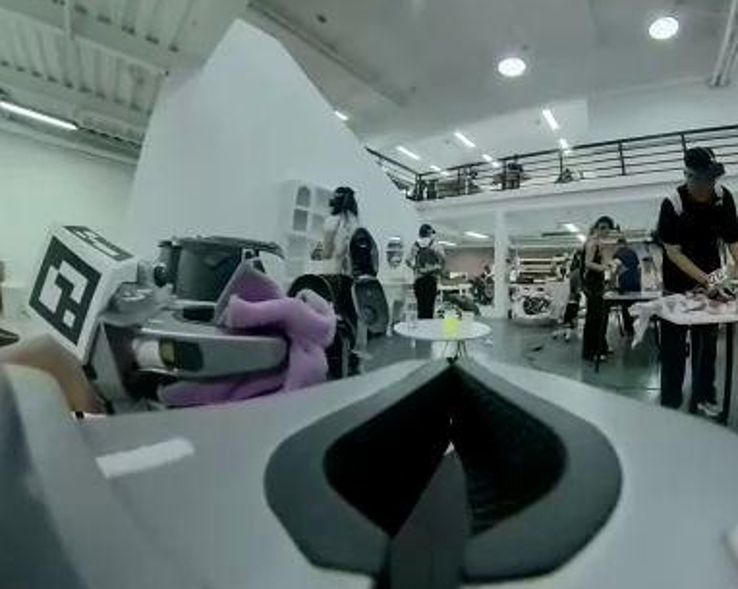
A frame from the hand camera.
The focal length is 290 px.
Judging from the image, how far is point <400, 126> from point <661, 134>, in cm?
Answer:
654.9 centimetres
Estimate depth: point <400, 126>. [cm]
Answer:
729.7 centimetres
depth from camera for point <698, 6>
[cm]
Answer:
116.1 centimetres
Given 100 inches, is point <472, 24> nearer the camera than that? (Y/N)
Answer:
N
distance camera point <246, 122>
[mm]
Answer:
2910 millimetres
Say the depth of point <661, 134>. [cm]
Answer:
308.7 centimetres
